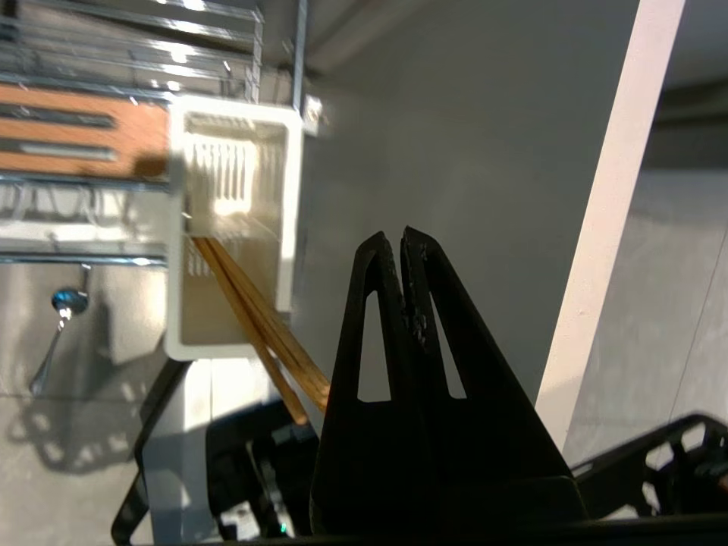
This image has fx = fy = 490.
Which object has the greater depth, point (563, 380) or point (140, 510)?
point (140, 510)
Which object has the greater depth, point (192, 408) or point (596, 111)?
point (192, 408)
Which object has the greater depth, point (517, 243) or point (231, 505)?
point (231, 505)
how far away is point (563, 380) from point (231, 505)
0.671 m
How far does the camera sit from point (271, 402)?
0.704 m
